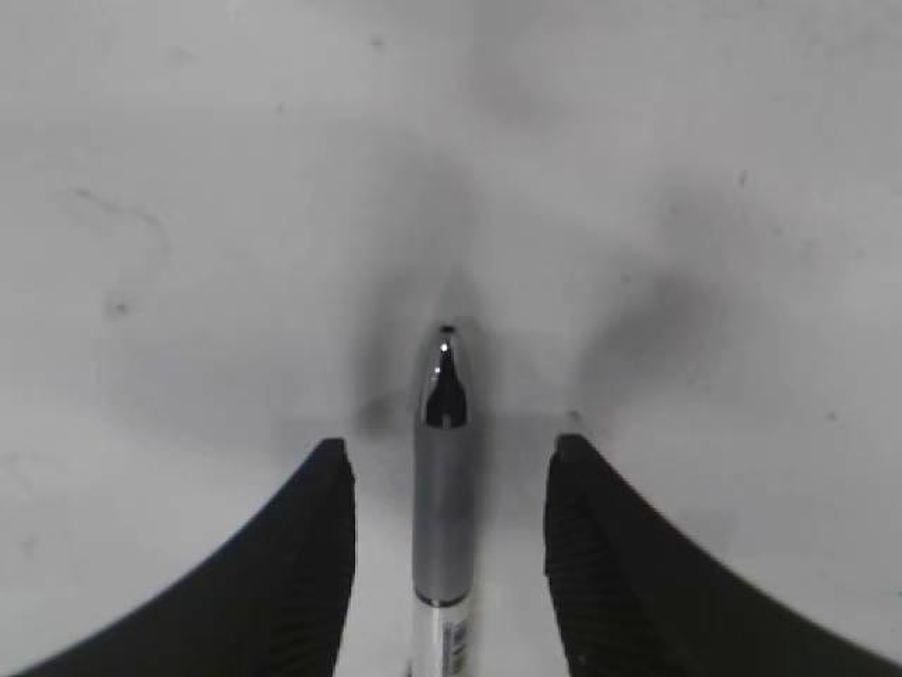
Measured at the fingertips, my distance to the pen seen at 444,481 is 4 millimetres.
